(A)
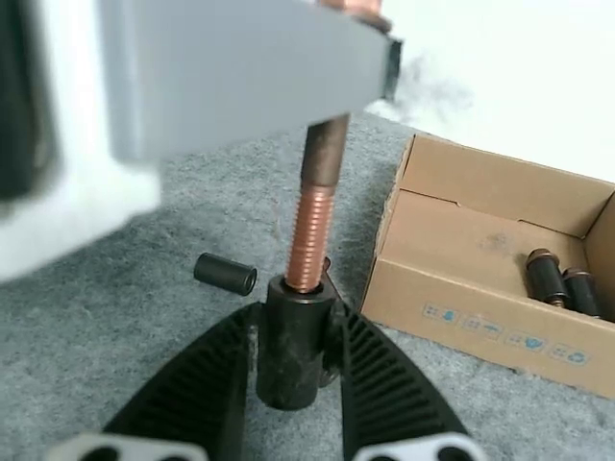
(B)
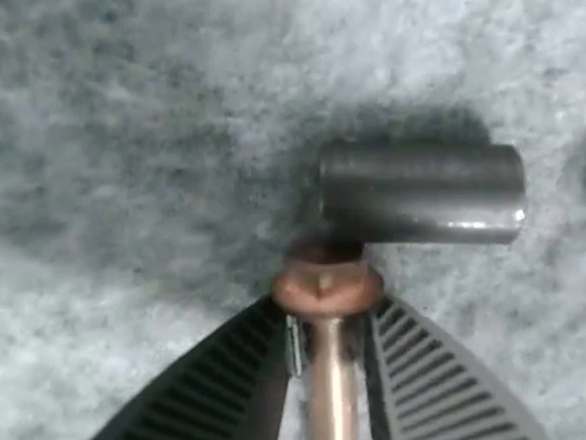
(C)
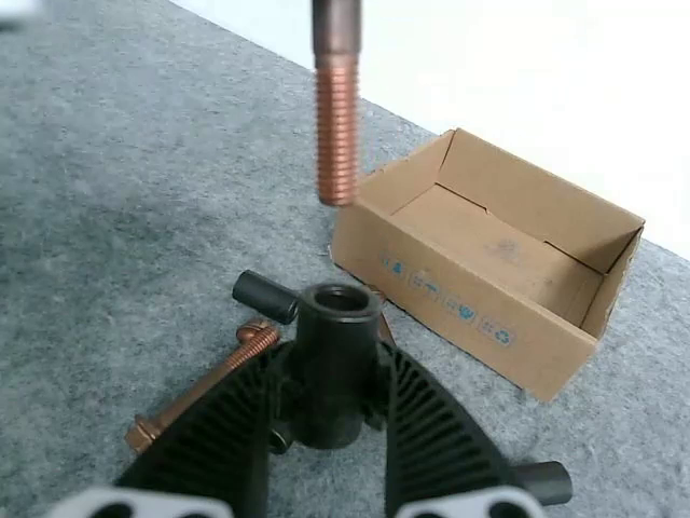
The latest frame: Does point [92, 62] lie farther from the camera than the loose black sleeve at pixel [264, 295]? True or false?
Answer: true
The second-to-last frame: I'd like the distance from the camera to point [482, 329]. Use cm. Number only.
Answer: 11.7
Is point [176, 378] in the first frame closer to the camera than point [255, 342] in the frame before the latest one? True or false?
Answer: true
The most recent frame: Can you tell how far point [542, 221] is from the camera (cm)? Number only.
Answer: 36.4
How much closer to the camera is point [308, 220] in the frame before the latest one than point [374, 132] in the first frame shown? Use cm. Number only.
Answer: 33.4
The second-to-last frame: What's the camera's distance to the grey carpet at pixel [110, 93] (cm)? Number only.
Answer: 10.5
